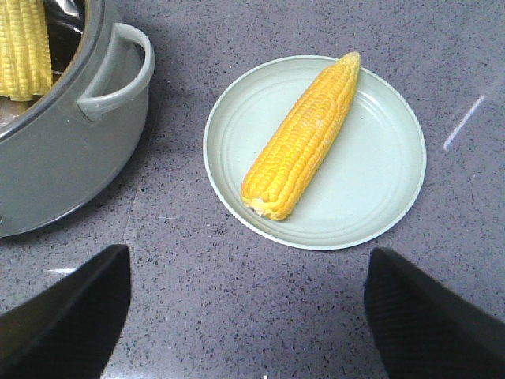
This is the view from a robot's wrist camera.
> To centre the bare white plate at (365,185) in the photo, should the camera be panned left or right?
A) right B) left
A) right
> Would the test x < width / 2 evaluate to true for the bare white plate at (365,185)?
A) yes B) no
B) no
